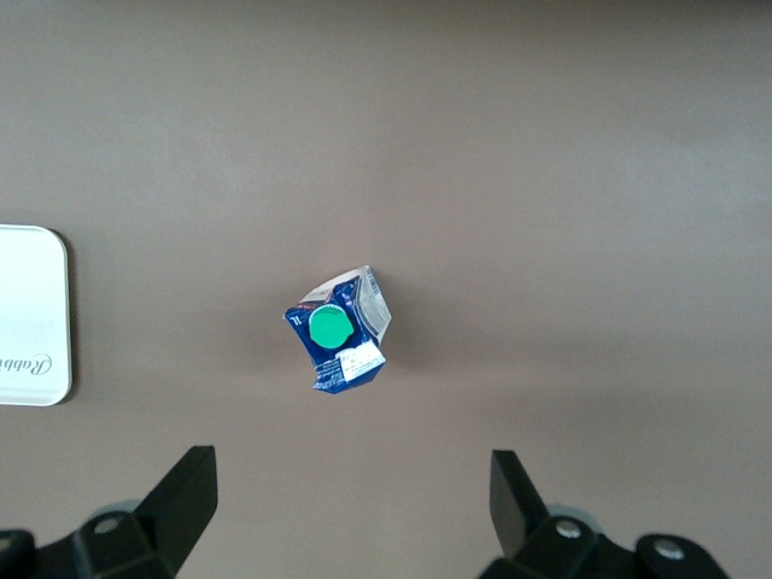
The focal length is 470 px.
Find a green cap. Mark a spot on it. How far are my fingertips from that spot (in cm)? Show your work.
Where the fingertips would meet: at (358, 461), depth: about 16.4 cm
Green cap: at (331, 326), depth: about 38.9 cm
Ahead = object depth - fingertip depth = 38.9 - 16.4 = 22.5 cm
Right of the fingertips: about -3.7 cm
Down from the fingertips: about -3.1 cm
Straight-line distance = sqrt(ahead^2 + right^2 + down^2) = sqrt(22.5^2 + (-3.7)^2 + (-3.1)^2) = 23.0 cm
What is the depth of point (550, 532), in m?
0.104
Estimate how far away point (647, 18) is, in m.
0.518
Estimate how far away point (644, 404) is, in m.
0.573
